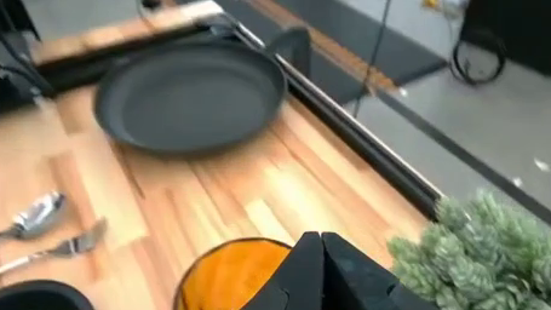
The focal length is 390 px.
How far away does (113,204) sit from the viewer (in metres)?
0.43

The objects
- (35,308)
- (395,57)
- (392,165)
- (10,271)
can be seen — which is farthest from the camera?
(395,57)

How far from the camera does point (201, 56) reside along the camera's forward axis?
0.61 meters

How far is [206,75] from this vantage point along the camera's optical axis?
598 mm

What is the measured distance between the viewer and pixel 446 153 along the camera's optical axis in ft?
5.54

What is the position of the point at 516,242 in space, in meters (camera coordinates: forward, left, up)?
(0.224, -0.143, -0.052)

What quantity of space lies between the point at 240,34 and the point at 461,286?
55.6 cm

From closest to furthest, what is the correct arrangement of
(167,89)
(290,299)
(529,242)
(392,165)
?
(290,299) < (529,242) < (392,165) < (167,89)

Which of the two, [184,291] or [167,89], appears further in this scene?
[167,89]

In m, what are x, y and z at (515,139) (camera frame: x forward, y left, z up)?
(1.749, -1.092, 0.069)

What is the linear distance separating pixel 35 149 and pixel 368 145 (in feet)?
1.35

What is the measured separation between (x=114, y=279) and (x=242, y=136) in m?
0.20

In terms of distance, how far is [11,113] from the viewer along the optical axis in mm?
550

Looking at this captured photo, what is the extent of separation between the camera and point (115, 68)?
22.08 inches

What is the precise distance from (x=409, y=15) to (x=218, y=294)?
2.84m

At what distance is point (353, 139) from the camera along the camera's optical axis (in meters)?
0.48

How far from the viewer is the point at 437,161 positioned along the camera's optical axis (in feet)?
5.42

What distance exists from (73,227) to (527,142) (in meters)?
1.90

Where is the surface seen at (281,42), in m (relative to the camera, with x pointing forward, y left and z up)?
(0.615, -0.010, 0.171)

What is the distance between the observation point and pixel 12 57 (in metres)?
0.57

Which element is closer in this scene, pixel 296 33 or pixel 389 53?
pixel 296 33

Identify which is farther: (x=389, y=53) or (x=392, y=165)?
(x=389, y=53)

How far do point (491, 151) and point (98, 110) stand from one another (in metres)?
1.67
